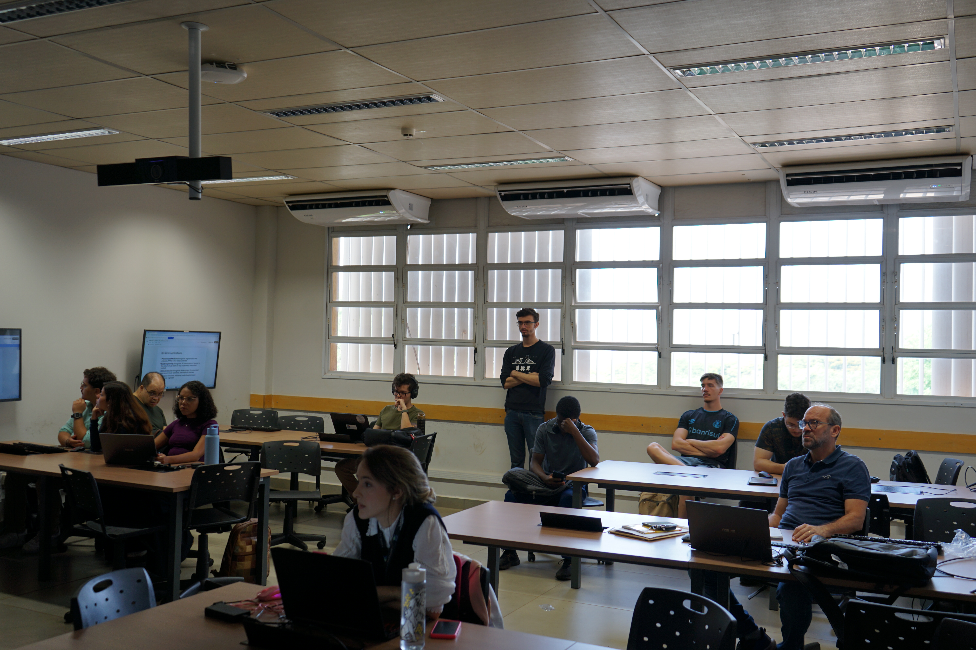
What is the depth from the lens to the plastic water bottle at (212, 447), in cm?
623.1
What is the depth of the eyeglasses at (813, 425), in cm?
460.3
